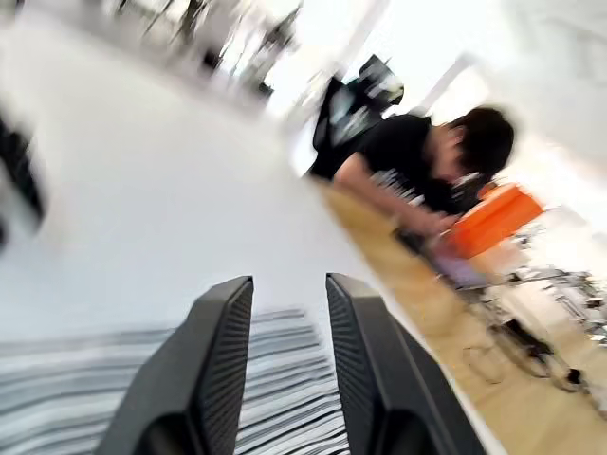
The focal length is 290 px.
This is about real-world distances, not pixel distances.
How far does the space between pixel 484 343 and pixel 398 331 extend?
0.698 metres

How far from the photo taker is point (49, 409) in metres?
0.198

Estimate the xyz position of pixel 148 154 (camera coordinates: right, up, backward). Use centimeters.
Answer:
(-25.9, 16.0, -49.1)

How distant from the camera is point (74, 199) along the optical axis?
1.135 ft

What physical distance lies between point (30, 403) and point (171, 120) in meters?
0.589

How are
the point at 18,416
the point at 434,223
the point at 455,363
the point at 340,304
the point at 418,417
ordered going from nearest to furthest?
the point at 418,417 < the point at 340,304 < the point at 18,416 < the point at 455,363 < the point at 434,223

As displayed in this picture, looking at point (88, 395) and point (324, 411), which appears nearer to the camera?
point (88, 395)

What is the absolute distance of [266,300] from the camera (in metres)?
0.376

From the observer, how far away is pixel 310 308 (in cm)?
40.5

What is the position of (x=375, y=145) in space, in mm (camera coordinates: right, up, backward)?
(242, 337, -934)

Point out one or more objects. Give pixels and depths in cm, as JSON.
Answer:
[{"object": "striped cloth", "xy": [285, 417], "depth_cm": 27.4}]

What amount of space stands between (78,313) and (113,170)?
248 mm

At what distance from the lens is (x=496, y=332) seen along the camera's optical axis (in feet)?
2.298

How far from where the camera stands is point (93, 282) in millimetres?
282

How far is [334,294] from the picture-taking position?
9.3 cm

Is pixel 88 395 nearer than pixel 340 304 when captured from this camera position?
No

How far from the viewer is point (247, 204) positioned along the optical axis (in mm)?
536

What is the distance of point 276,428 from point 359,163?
0.820 metres
